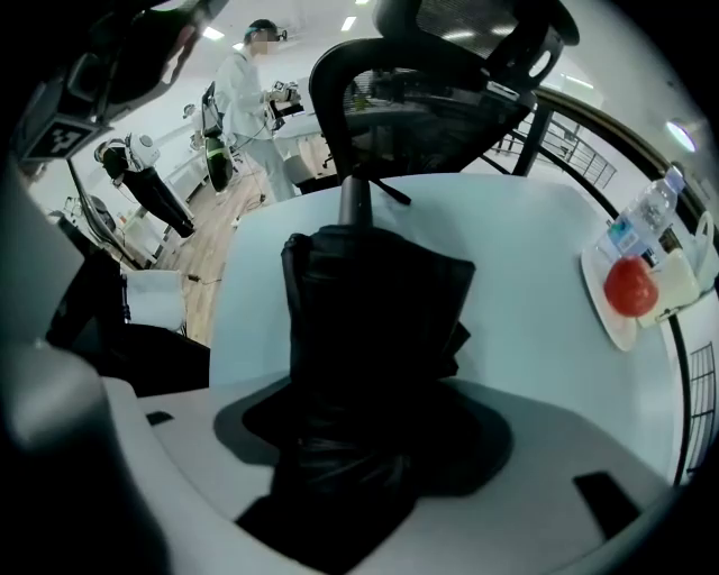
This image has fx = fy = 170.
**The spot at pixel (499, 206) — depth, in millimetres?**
177 mm.

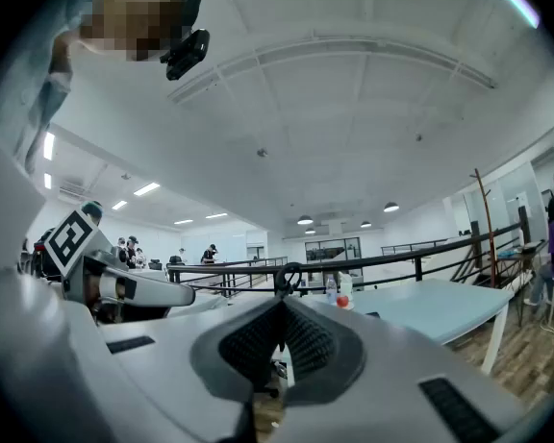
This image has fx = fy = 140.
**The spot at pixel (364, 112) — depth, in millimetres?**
2152 mm.

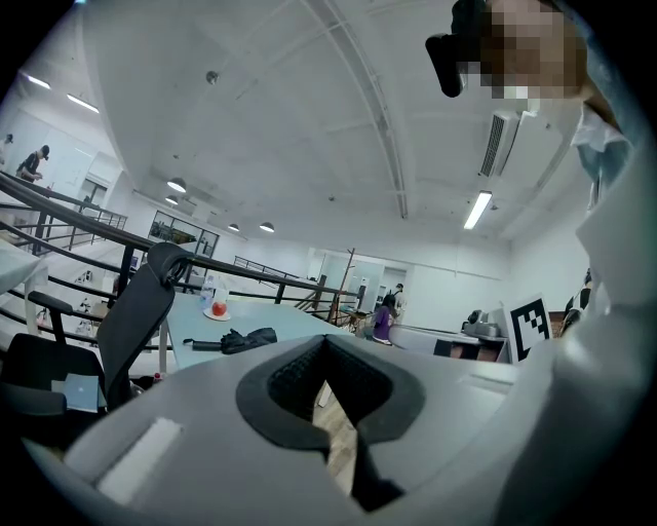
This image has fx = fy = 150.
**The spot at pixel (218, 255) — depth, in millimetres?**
5317 mm.

